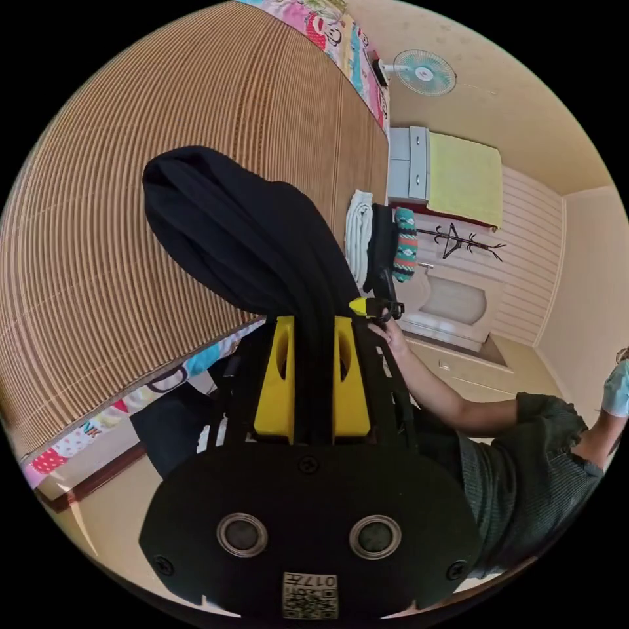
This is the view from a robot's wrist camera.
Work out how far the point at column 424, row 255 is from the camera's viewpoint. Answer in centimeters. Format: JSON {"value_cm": 188.2}
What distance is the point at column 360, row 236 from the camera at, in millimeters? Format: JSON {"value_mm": 588}
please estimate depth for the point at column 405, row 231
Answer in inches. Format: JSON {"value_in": 26.9}
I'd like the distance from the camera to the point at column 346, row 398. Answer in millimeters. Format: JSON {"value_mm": 71}
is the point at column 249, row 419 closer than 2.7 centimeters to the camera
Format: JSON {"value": false}
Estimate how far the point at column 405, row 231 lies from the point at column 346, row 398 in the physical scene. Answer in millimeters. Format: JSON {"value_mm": 821}
